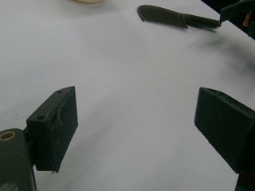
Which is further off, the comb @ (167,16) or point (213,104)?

comb @ (167,16)

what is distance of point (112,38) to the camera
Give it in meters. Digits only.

0.245

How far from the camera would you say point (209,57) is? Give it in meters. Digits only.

0.331

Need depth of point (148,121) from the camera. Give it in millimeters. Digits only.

188

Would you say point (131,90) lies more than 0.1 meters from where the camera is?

Yep.

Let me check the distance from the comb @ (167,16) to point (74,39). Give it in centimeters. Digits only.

21.7

